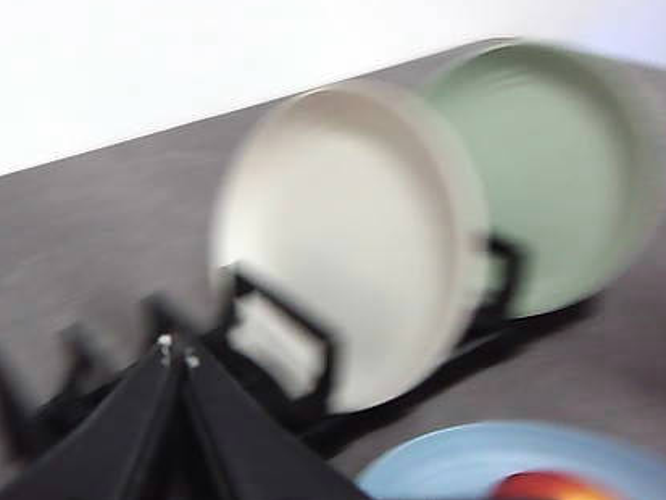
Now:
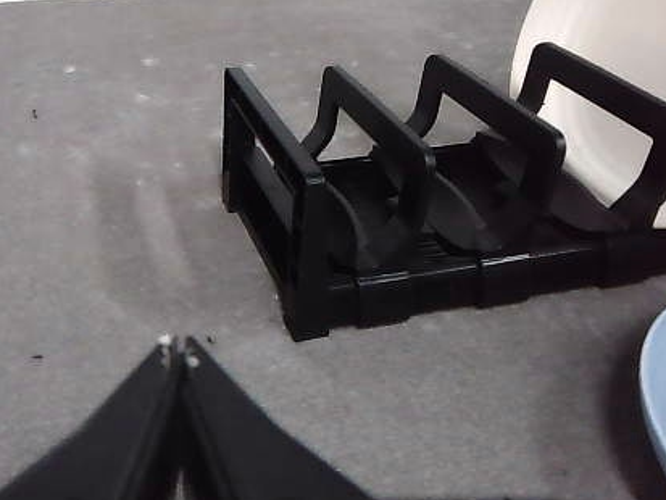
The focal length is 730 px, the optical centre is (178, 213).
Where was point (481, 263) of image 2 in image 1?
hidden
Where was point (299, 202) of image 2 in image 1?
out of view
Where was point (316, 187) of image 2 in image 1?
hidden
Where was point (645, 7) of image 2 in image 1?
[296, 217]
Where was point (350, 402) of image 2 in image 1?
out of view
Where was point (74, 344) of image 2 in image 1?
out of view
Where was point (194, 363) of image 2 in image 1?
on the gripper
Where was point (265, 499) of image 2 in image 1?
on the gripper
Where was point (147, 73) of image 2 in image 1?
out of view
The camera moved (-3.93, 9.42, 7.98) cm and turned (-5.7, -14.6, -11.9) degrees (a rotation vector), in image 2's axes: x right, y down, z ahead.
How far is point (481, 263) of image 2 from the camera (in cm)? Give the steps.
In image 1: hidden, so can't triangulate
Depth ≈ 31.5 cm
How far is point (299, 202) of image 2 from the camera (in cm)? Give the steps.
In image 1: out of view, so can't triangulate
Depth ≈ 28.0 cm
